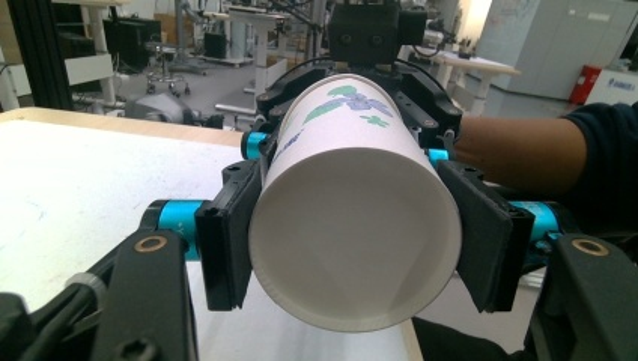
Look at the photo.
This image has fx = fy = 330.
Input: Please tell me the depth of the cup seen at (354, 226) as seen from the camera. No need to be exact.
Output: In this image, the depth of the cup seen at (354, 226) is roughly 80mm.
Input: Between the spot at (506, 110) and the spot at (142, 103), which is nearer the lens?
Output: Of the spot at (142, 103) and the spot at (506, 110), the lower depth value goes to the spot at (142, 103).
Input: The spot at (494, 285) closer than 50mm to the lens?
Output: No
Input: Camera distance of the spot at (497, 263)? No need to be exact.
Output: The depth at the spot at (497, 263) is 74mm.
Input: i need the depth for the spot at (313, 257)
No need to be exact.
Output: The estimated depth of the spot at (313, 257) from the camera is 82mm.
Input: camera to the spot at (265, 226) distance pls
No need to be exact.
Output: The camera is separated from the spot at (265, 226) by 81mm.
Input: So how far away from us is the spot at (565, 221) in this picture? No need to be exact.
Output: The distance between the camera and the spot at (565, 221) comes out to 77mm.
